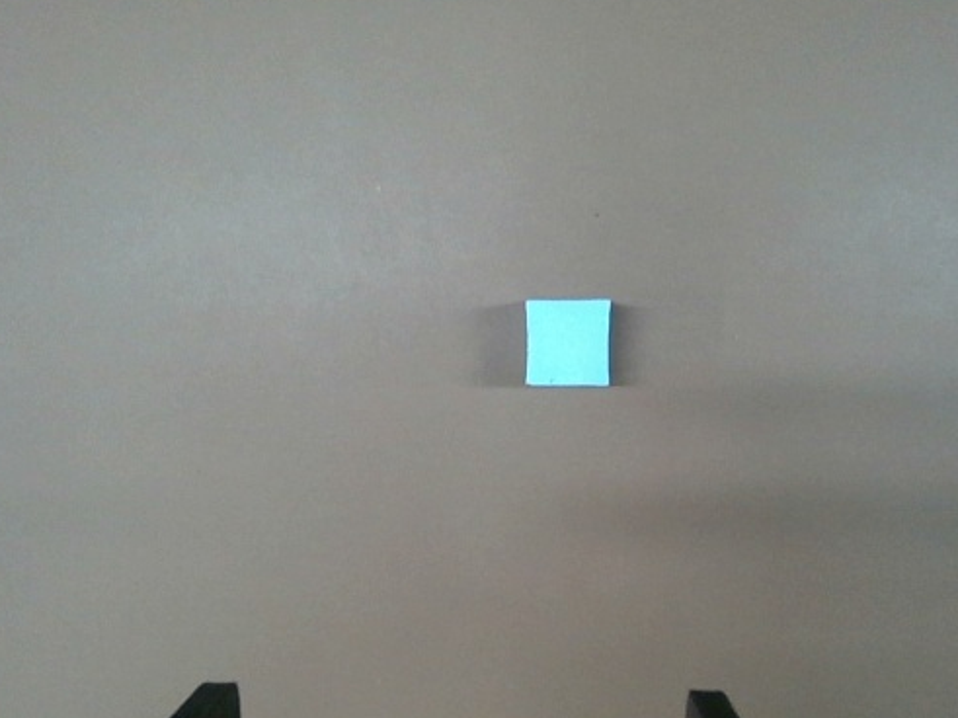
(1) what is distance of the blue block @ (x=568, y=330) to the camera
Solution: Approximately 53.4 centimetres.
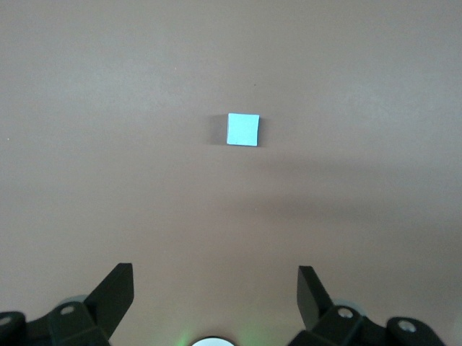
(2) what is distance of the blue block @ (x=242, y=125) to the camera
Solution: Approximately 54.7 centimetres.
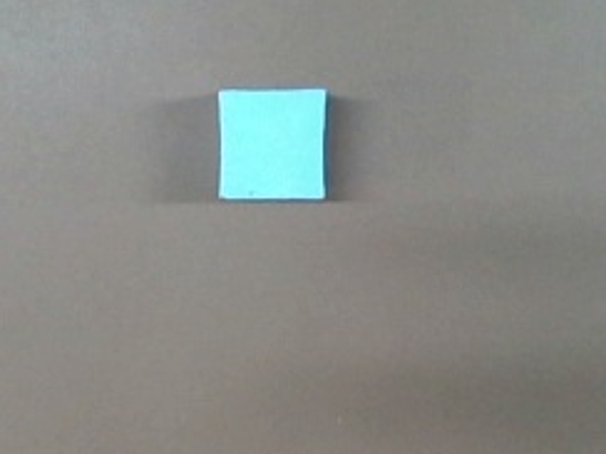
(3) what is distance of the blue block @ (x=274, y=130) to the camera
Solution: Approximately 53.5 centimetres.
